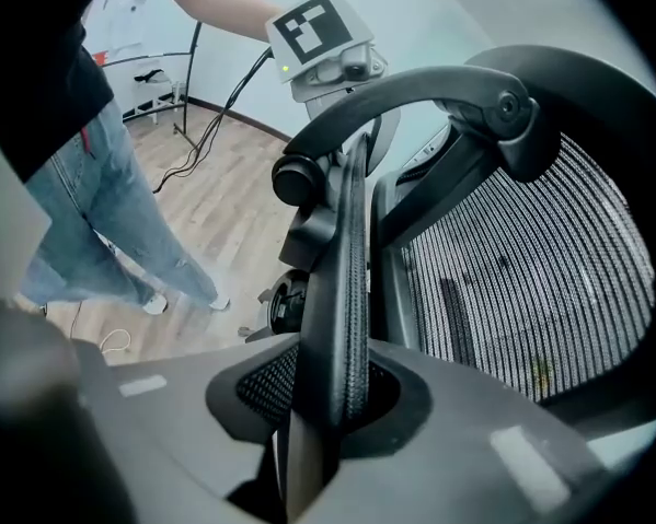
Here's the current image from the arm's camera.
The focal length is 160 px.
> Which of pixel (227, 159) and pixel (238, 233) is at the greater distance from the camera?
Pixel (227, 159).
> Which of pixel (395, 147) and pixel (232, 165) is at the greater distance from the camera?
Pixel (395, 147).
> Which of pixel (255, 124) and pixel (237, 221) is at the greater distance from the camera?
Pixel (255, 124).
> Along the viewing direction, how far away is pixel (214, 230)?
96 centimetres.
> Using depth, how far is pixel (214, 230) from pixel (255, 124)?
164 centimetres.
